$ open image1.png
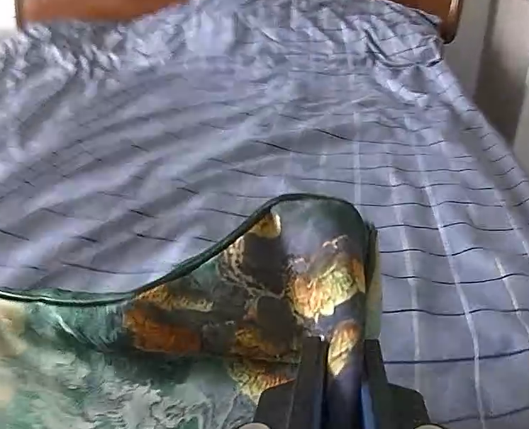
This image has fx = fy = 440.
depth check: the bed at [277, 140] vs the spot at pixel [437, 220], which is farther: the bed at [277, 140]
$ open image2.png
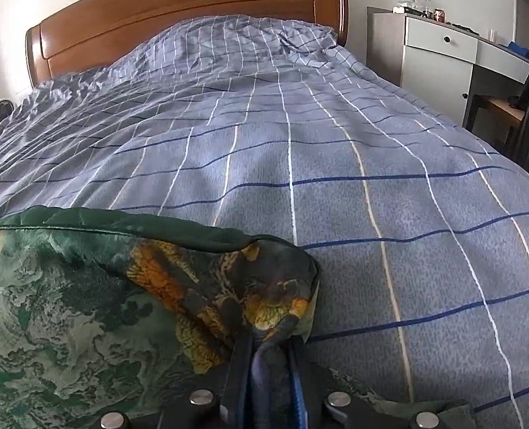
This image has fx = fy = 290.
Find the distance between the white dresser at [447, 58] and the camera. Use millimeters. around 1048 millimeters
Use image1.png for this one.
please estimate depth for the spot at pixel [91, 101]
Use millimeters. around 966 millimeters
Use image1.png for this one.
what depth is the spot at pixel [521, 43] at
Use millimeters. around 1246 millimeters
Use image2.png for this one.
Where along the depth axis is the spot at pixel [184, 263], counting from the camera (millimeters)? around 127 millimeters
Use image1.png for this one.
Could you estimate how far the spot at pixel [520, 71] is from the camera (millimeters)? around 1260 millimeters
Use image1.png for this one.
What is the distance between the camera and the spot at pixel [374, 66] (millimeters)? around 1058 millimeters
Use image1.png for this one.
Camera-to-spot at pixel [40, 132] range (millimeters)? around 816 millimeters
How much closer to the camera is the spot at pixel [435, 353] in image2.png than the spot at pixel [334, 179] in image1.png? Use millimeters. 498 millimeters
